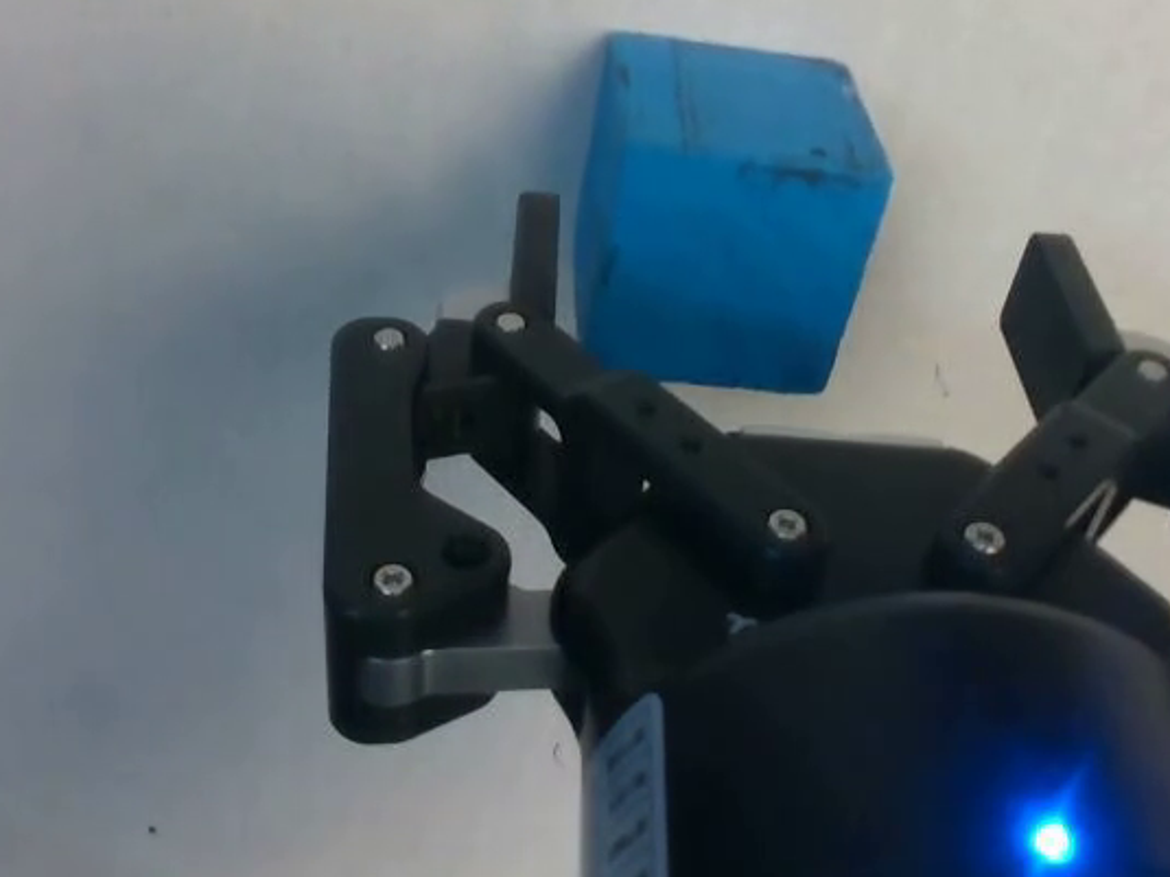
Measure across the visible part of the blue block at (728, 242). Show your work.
Actual span ~ 6.7 cm
Endpoints: (709, 383), (754, 51)
Apparent span = sqrt((754 - 709)**2 + (383 - 51)**2) = 335 px
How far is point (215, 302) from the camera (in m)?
0.302
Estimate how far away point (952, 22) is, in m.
0.267
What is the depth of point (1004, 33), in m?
0.268
